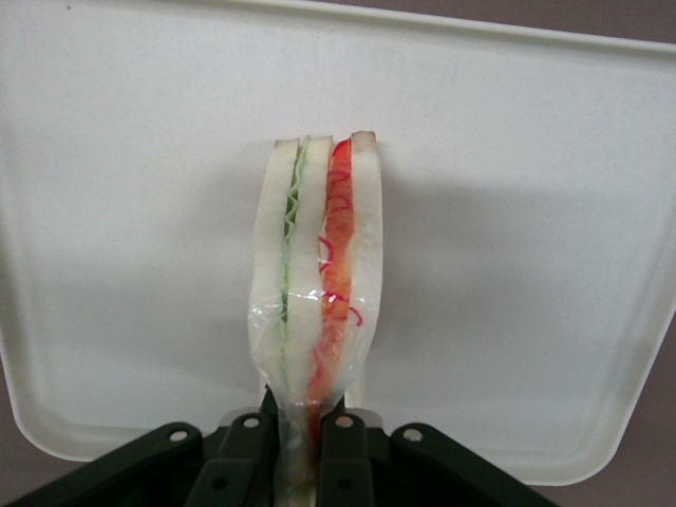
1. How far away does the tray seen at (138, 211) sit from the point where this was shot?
About 216mm
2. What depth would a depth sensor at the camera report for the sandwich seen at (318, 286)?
About 132mm
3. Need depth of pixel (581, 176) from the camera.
About 214mm
